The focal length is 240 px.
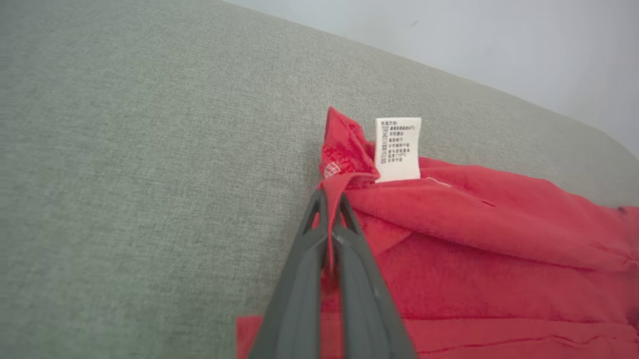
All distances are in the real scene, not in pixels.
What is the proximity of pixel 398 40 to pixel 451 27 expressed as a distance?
0.101 meters

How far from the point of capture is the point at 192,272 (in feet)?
0.358

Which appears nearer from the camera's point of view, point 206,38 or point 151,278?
point 151,278

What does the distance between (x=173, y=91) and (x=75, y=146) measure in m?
0.064

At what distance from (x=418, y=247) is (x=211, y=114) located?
0.501 ft

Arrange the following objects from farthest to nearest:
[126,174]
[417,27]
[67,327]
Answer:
[417,27] → [126,174] → [67,327]

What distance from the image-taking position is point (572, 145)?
1.074 ft

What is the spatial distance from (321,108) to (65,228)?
166 millimetres

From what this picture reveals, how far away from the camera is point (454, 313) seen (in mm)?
130

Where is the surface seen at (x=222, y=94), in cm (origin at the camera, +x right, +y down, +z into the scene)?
(-6.9, -6.7, 16.7)

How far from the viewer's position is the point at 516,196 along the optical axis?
17.6 centimetres

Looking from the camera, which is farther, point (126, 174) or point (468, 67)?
point (468, 67)

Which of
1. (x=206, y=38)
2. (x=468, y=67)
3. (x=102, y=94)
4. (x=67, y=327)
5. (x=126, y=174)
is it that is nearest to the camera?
(x=67, y=327)

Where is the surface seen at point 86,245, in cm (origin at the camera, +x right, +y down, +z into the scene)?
(-10.4, 2.4, 10.2)

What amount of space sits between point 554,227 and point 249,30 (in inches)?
11.98

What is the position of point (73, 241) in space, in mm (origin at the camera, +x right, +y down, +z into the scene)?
(-110, 23, 101)

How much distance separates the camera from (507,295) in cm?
14.1

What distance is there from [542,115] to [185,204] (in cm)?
48.9

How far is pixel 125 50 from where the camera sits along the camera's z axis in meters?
0.168

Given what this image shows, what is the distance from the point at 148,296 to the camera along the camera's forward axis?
0.100 m

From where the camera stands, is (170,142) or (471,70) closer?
(170,142)

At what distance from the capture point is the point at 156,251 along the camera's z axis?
4.28 inches

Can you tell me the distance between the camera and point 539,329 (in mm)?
134
